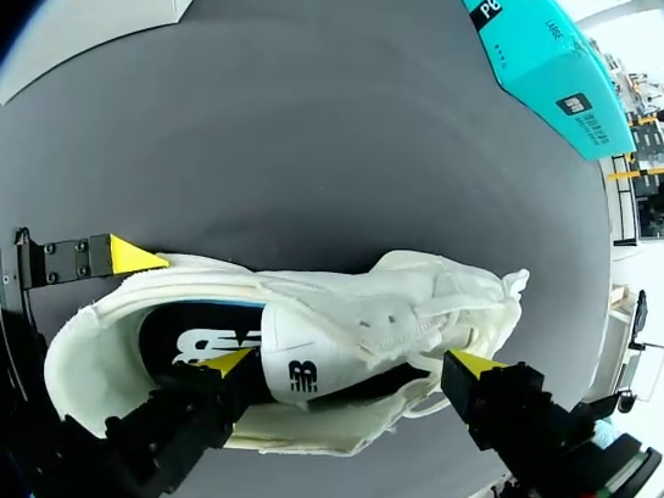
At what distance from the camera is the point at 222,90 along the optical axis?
0.16 metres

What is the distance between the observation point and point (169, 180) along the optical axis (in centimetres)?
15.0

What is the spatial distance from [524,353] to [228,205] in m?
0.38

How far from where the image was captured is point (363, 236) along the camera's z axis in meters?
0.19

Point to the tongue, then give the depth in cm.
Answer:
(323, 354), 9.5 cm

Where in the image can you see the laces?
(431,312)

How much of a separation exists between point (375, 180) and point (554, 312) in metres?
0.35

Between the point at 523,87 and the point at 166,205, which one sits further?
the point at 523,87

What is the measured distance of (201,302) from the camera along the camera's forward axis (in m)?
0.12

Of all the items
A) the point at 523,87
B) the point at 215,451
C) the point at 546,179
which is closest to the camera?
the point at 215,451

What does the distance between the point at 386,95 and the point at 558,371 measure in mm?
537

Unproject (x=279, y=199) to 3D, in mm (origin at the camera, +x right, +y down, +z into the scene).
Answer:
(-36, -34, 171)

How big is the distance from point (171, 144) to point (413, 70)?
0.765ft

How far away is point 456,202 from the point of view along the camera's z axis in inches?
8.40

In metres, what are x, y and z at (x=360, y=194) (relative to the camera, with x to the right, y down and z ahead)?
(0.021, -0.041, 0.187)

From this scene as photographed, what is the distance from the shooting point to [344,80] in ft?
0.61

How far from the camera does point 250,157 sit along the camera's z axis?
166 millimetres

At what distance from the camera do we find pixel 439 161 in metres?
0.21

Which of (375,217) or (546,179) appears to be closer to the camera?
(375,217)
